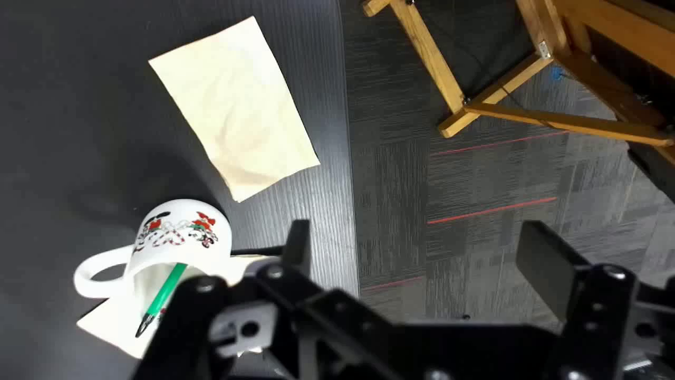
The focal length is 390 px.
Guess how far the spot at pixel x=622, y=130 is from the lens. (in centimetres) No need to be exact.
93 cm

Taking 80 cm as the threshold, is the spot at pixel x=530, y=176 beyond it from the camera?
Yes

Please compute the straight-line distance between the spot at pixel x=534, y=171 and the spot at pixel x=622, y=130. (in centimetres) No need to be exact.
78 cm

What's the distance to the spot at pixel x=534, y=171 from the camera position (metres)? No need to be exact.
1.69 m

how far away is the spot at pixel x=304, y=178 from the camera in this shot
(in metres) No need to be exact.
0.45 m

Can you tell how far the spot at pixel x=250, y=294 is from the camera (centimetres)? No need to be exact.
11 cm

